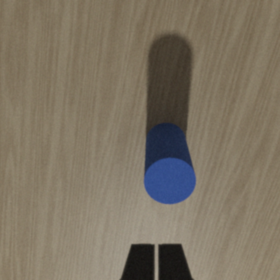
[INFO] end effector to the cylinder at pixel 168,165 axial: 5.3 centimetres
